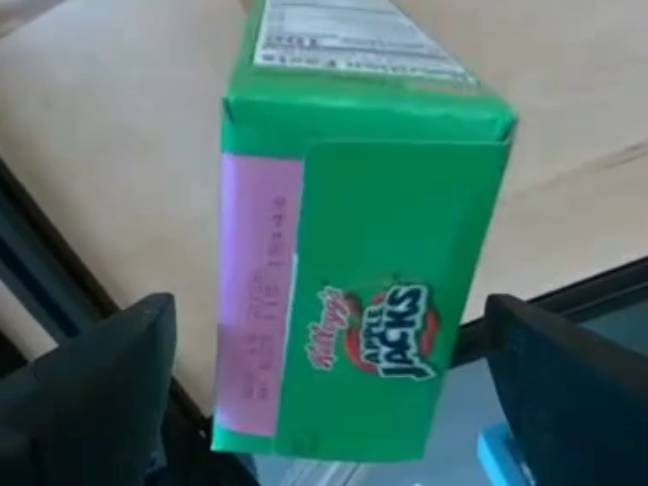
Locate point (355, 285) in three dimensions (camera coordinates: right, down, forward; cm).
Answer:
(0.4, 0.6, 8.5)

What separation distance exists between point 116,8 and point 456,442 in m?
0.24

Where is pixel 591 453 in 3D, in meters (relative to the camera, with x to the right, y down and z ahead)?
(0.035, 0.028, 0.079)

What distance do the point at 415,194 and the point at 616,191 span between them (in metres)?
0.17

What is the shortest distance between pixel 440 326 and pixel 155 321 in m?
0.04

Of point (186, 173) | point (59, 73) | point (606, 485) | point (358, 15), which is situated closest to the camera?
point (606, 485)

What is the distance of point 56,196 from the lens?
207 mm

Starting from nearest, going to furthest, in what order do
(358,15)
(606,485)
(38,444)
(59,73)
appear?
(38,444), (606,485), (358,15), (59,73)

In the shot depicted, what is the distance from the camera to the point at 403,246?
3.25 inches

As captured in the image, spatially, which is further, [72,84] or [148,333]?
[72,84]

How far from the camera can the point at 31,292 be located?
0.679 ft

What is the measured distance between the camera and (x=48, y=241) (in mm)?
210

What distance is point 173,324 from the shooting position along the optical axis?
10.5cm

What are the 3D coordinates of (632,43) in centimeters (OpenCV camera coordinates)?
(10.2, -6.6, 19.4)

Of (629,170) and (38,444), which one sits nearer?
(38,444)

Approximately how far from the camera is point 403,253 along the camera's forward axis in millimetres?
83

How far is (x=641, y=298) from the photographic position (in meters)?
0.24

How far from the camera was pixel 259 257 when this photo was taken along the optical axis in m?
0.08

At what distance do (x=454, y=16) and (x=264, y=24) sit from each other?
0.09m

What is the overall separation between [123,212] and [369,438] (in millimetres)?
146

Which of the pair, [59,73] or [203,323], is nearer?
[59,73]

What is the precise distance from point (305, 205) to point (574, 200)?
0.17 metres

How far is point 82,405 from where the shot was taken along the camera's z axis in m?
0.07
